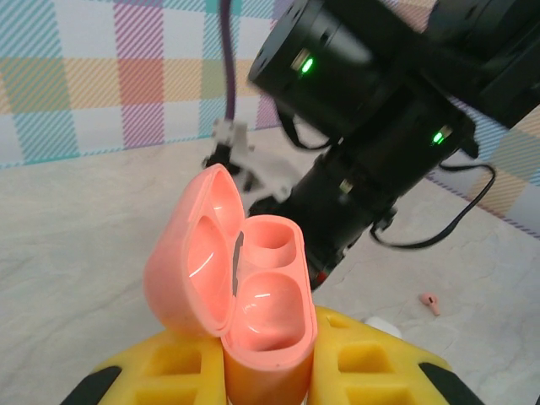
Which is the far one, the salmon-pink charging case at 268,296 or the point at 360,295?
The point at 360,295 is more distant.
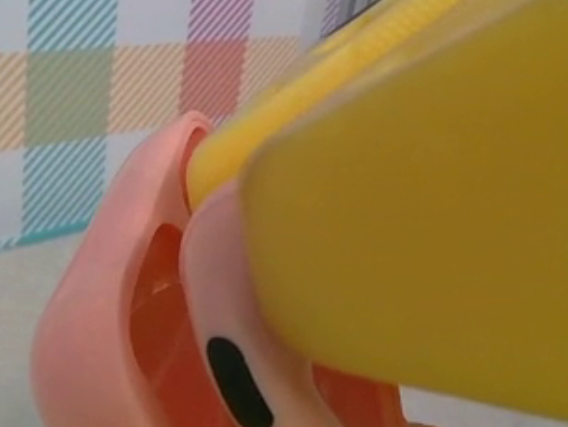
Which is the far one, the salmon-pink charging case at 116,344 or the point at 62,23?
The point at 62,23 is more distant.
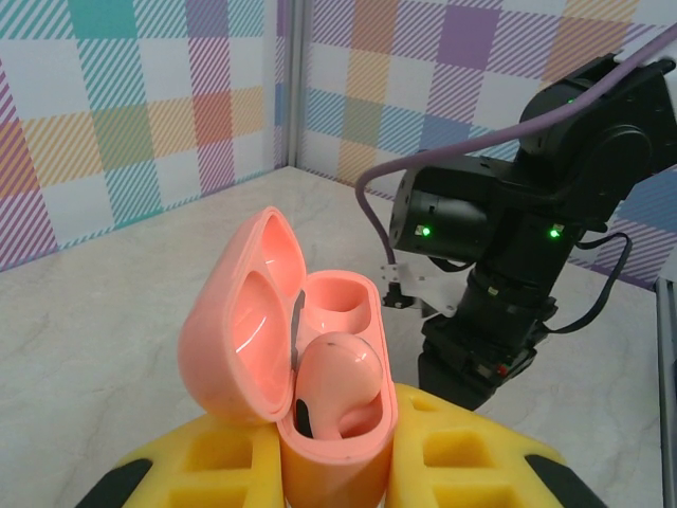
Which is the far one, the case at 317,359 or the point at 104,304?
The point at 104,304 is more distant.
